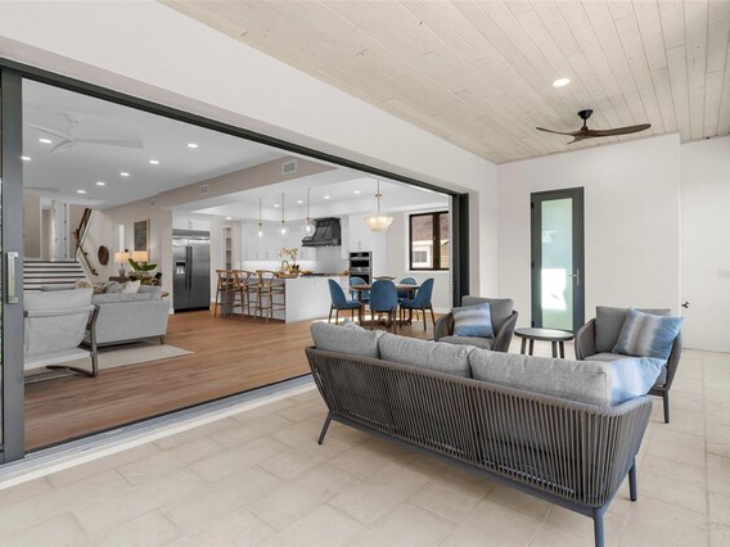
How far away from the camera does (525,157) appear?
621 cm

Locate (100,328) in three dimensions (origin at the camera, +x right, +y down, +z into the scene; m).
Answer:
(-3.41, 0.70, 5.12)

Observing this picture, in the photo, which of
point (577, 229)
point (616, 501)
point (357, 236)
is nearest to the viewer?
point (616, 501)

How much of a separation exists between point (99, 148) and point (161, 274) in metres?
4.13

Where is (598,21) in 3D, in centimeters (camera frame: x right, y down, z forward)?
(154, -168, 274)

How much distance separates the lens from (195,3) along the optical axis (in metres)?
2.46

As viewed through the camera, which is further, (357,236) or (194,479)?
(357,236)

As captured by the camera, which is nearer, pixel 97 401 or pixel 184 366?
pixel 97 401

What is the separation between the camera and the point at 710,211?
549 cm

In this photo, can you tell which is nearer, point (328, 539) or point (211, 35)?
point (328, 539)

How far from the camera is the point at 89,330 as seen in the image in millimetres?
4286

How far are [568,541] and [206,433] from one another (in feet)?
7.11

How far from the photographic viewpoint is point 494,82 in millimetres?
3641

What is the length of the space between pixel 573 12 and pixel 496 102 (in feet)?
4.74

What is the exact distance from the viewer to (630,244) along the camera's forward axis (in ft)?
18.3

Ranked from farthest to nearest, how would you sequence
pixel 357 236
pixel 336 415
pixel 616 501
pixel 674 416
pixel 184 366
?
pixel 357 236, pixel 184 366, pixel 674 416, pixel 336 415, pixel 616 501

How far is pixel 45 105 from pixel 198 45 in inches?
121

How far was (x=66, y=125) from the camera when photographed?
16.5 feet

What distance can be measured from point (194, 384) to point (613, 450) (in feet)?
11.3

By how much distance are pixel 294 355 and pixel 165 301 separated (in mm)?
2160

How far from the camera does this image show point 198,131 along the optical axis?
17.3 ft

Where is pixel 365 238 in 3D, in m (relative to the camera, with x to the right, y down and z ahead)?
(0.00, -0.97, 11.11)

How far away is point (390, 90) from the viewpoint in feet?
12.3
